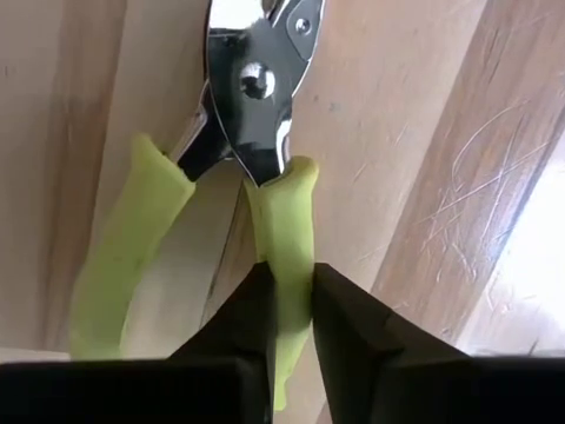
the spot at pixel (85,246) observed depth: 9.7 cm
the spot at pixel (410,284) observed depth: 12.6 cm
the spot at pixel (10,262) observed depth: 9.3 cm
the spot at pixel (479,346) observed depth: 14.0 cm
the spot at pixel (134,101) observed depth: 8.9 cm
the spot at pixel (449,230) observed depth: 12.3 cm
